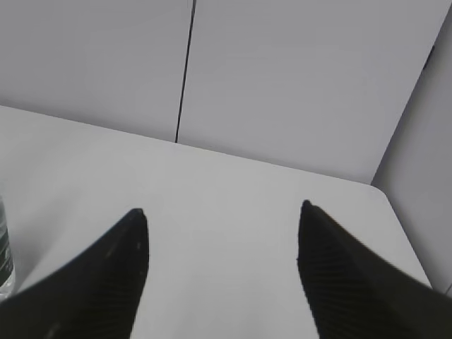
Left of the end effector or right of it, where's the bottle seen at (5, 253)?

From what I can see, left.

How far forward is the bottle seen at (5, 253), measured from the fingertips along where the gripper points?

15 centimetres more.

